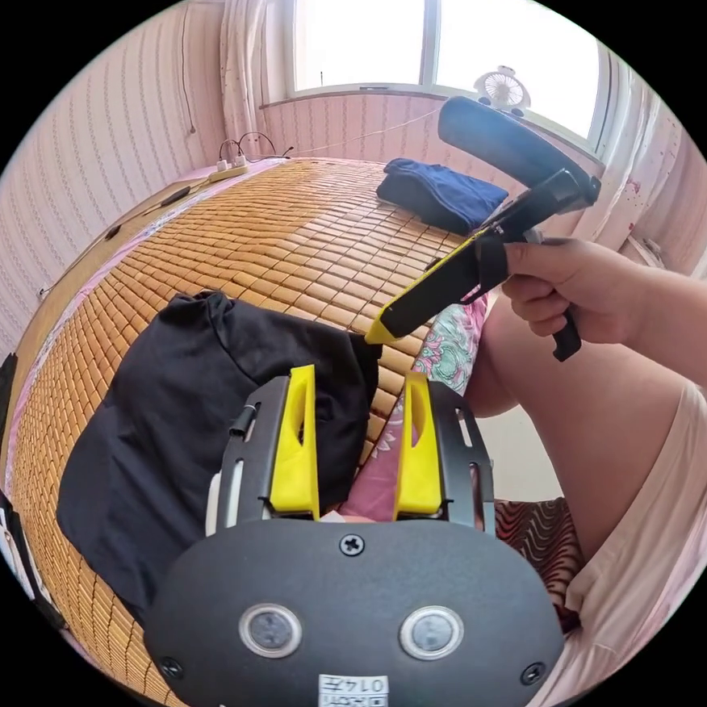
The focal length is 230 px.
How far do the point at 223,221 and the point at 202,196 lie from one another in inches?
16.81

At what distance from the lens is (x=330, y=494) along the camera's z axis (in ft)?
0.518

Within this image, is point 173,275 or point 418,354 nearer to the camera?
point 418,354

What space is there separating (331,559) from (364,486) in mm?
148

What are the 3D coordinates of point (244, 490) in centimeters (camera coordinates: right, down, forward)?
(-3.5, 4.2, 5.9)

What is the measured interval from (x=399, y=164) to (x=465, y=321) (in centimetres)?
38.6

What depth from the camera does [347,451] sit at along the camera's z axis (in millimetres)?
173

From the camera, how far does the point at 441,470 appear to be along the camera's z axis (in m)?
0.066

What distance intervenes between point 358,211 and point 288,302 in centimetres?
29.7

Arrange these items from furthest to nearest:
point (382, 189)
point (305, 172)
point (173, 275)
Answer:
point (305, 172), point (382, 189), point (173, 275)

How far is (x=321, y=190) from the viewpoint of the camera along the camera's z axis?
0.532 m

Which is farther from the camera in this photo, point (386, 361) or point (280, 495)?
point (386, 361)

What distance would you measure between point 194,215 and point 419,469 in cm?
83.2

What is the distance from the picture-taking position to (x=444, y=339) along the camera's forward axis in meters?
0.258

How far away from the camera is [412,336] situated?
0.836 feet

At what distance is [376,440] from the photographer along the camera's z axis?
194 mm

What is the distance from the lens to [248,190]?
1.971ft

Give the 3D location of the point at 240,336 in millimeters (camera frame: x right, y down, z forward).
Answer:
(-115, -19, 216)

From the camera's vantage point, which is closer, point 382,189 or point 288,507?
point 288,507

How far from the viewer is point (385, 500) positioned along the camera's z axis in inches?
6.70

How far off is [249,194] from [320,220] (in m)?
0.366

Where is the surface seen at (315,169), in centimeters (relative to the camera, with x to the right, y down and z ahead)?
(-14.9, -69.6, 69.3)

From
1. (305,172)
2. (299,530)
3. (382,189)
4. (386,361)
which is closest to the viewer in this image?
(299,530)
